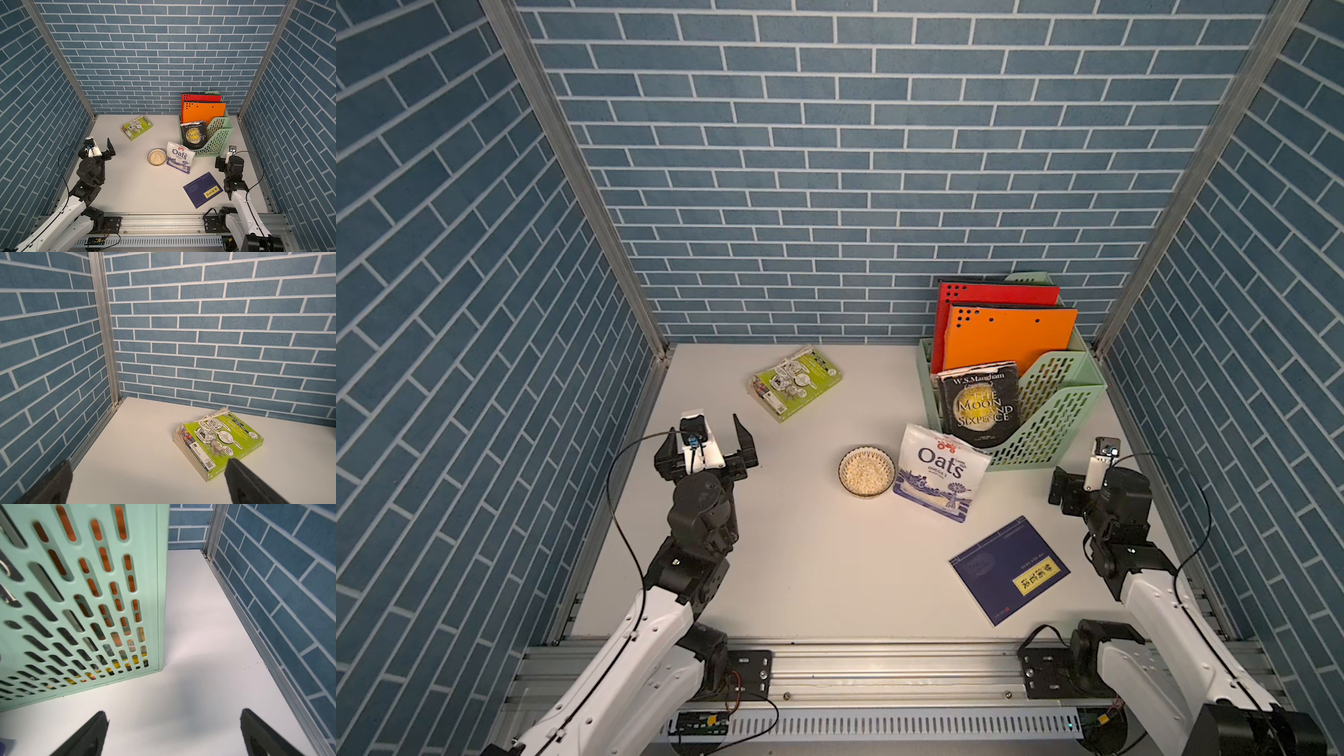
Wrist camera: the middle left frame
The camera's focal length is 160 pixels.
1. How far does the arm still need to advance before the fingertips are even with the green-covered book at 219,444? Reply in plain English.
The along-axis distance from the fingertips to the green-covered book at 219,444 works out to 20.8cm.
